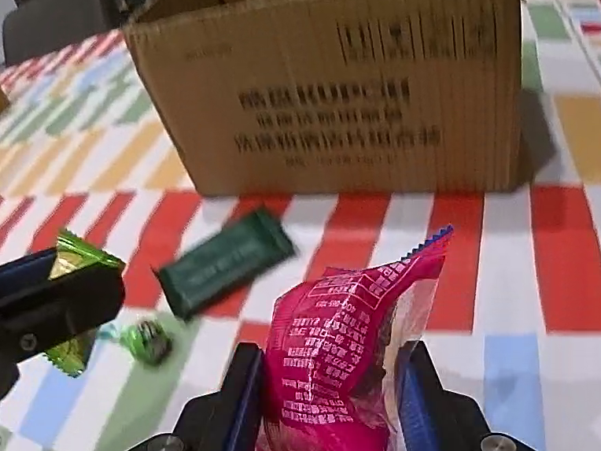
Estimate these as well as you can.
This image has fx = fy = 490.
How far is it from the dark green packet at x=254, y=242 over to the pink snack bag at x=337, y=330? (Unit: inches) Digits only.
8
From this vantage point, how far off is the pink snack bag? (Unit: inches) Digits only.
4
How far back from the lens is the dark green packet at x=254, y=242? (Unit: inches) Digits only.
12
